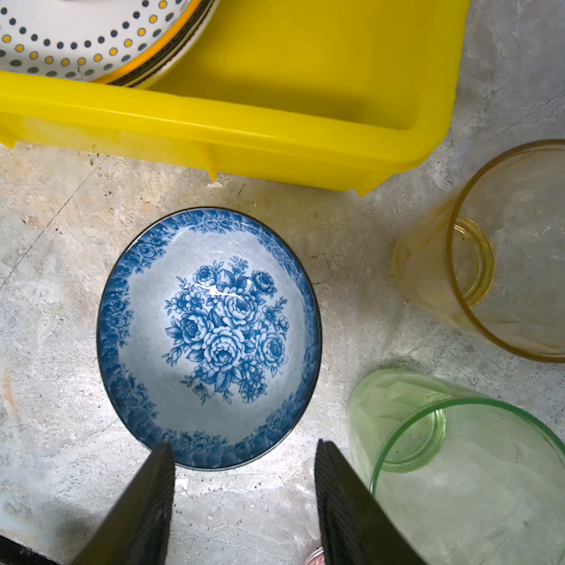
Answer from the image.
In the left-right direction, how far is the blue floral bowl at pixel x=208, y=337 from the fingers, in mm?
19 mm to the left
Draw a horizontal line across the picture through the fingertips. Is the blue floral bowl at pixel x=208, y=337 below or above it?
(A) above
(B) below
(A)
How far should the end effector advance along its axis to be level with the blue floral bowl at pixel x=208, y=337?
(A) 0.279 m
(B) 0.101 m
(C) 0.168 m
(B)
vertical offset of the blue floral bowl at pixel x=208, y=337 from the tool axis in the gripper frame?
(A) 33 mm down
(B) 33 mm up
(A)
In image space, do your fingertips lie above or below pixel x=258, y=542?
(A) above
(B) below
(A)
